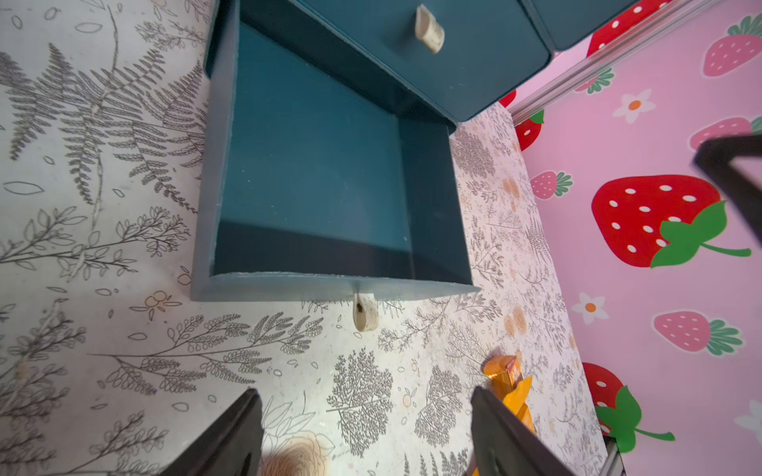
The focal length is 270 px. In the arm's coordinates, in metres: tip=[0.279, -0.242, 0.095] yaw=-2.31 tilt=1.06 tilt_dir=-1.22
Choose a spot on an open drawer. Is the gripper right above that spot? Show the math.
Open drawer: pixel (312, 173)
Going straight down, the gripper lands at: (280, 388)
Error right in the image ~ -0.001 m
Error up in the image ~ 0.133 m
Image right, in the arm's axes = (cos(yaw), sin(yaw)) = (cos(-2.31), sin(-2.31)) = (-0.674, -0.739)
Image up, in the arm's axes = (-sin(yaw), cos(yaw)) = (0.739, -0.674)
Move = error right * image right + error up * image up = -0.001 * (-0.674, -0.739) + 0.133 * (0.739, -0.674) = (0.099, -0.089) m
New position = tip + move = (0.279, -0.242) + (0.099, -0.089) = (0.378, -0.331) m
Length of the move = sqrt(0.099**2 + (-0.089)**2) = 0.133 m
Lined up (within 0.02 m)? 0.133 >= 0.02, so no
